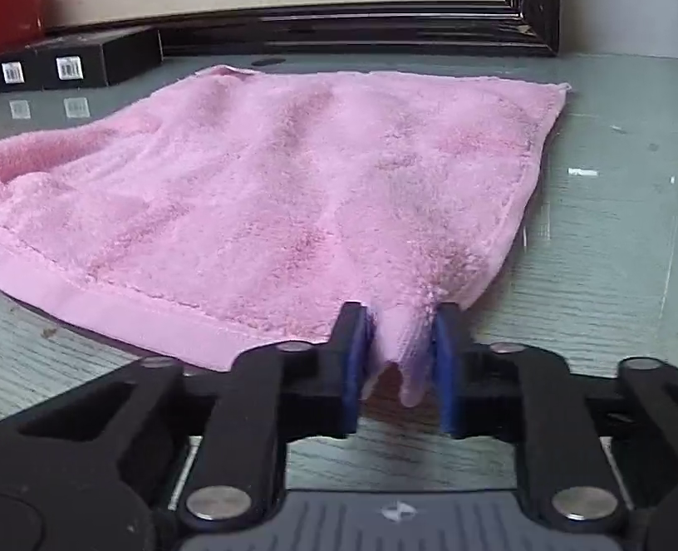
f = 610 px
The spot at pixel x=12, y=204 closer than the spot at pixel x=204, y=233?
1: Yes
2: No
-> 2
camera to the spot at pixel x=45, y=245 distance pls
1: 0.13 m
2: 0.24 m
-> 2
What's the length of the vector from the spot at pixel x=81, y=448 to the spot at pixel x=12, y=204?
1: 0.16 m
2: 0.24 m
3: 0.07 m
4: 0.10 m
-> 2
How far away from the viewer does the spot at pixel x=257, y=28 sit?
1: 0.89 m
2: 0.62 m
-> 2
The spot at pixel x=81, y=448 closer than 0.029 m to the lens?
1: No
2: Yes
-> 1
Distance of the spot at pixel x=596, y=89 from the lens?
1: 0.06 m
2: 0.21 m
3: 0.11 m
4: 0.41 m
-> 4
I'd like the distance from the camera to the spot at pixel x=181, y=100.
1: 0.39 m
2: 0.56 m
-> 1
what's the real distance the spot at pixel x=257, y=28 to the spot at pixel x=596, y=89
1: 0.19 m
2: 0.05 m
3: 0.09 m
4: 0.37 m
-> 4
